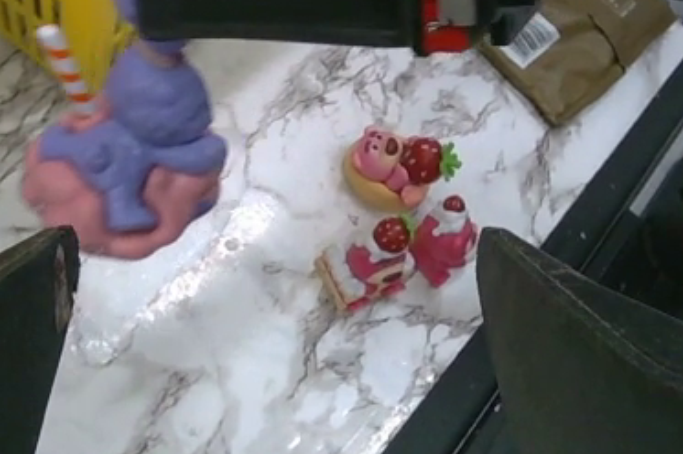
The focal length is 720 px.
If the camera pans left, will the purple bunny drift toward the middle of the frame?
Yes
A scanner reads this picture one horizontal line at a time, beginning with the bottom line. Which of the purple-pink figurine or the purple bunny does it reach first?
The purple-pink figurine
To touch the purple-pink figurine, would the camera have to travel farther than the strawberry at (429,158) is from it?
No
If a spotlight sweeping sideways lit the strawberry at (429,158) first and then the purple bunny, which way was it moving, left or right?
Left
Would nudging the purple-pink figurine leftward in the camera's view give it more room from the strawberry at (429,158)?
Yes
